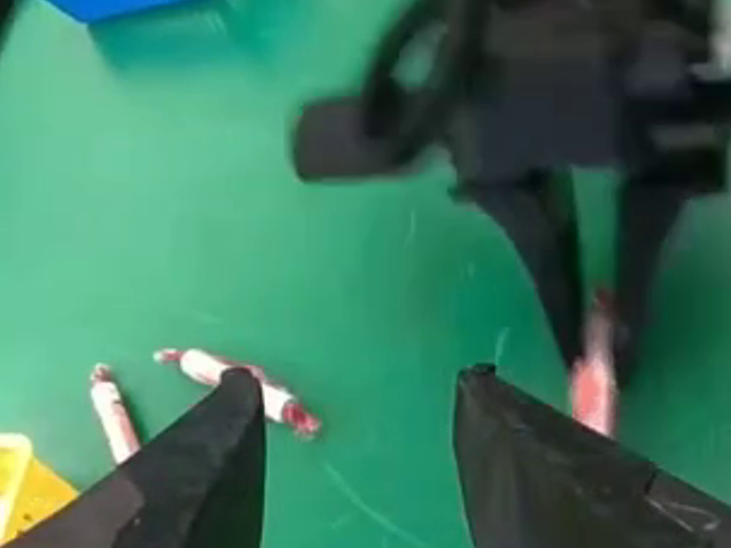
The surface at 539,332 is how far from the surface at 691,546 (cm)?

Around 22.7 centimetres, point to point.

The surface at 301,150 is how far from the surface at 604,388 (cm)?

Around 12.1 centimetres, point to point.

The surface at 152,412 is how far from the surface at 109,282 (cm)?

Around 9.0 centimetres, point to point.

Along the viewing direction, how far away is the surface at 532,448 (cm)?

Looks like 8.2 centimetres.

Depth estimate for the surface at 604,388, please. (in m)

The camera is 0.252 metres from the surface at 604,388.

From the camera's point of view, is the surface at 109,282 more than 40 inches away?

No

